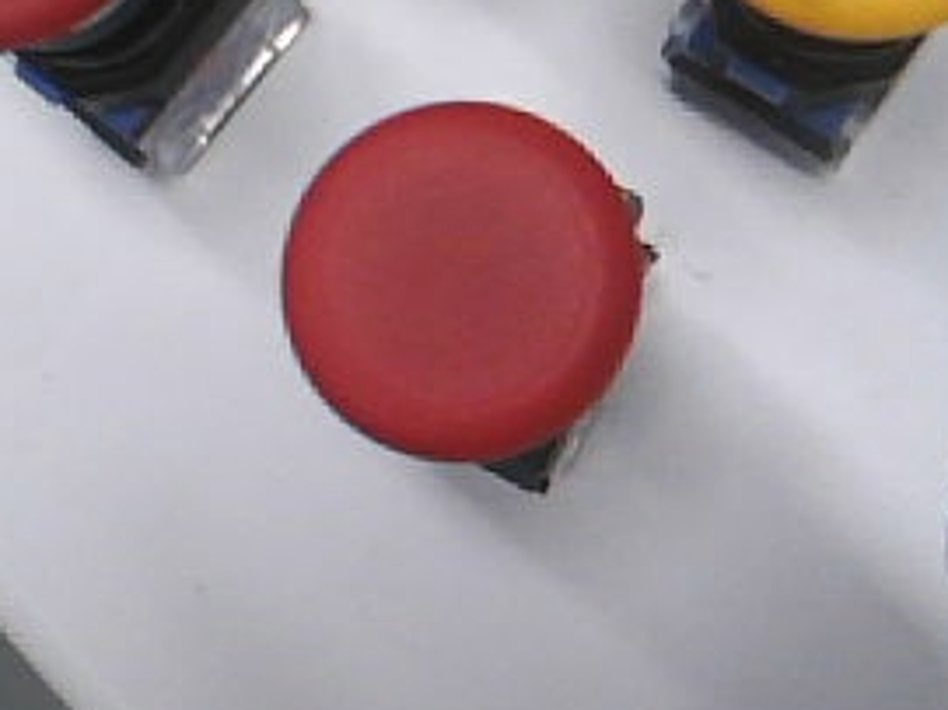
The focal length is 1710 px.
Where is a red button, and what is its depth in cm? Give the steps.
Position in the image: (467, 257)
Edges: (335, 409), (590, 154)
Size in the image = sqrt((590 - 335)^2 + (409 - 154)^2) = 361 px
True size ≈ 3.8 cm
Distance = focal length * true size / size in the image = 1710 * 3.8 / 361 = 18.0 cm
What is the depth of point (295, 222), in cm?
18.6
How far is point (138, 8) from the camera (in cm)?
21.3
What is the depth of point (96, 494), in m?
0.26
